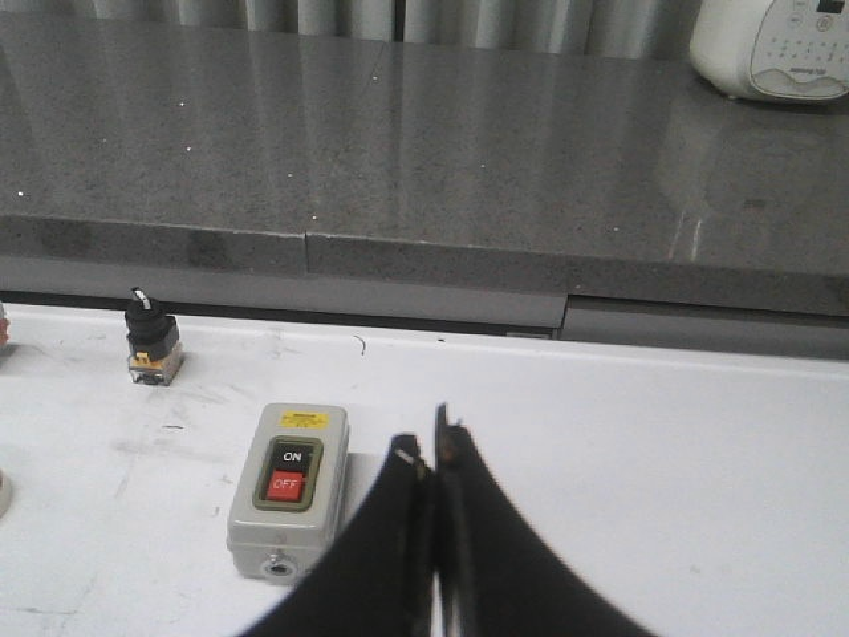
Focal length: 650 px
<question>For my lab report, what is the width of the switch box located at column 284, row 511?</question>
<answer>Close to 59 millimeters.</answer>
